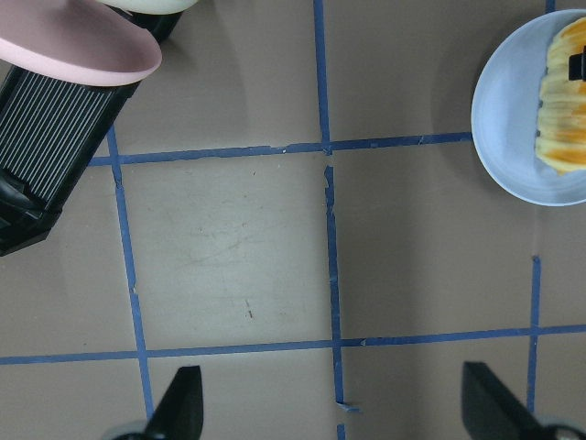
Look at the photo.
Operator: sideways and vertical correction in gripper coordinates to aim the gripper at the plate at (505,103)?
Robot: The gripper should go 215 mm to the right and 152 mm up.
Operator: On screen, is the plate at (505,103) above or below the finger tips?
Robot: In the image, the plate at (505,103) is above the finger tips.
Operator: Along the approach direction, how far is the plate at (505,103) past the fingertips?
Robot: 325 mm forward.
